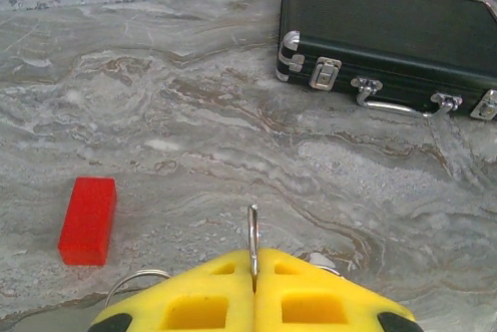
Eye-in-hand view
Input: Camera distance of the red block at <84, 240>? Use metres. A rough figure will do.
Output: About 0.28 m.
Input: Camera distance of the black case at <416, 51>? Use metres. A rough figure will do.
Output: About 0.44 m.
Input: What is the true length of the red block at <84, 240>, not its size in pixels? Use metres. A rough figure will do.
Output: About 0.06 m.
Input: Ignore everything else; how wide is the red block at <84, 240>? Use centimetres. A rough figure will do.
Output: About 3 cm.
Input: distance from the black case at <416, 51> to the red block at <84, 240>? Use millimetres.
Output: About 380 mm.
